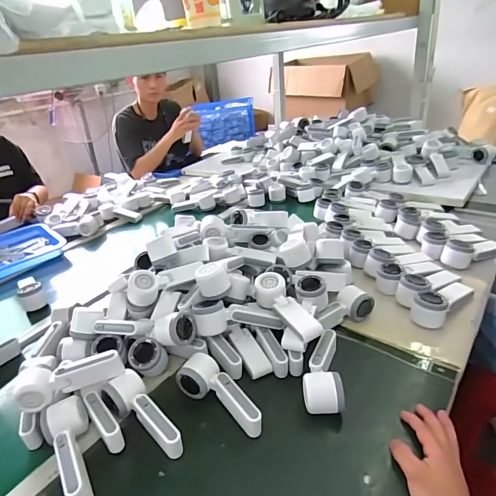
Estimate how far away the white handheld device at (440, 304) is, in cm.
73.5
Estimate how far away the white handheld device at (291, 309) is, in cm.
67.8
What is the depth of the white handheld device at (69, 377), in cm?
60.2
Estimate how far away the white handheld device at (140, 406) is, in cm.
57.5
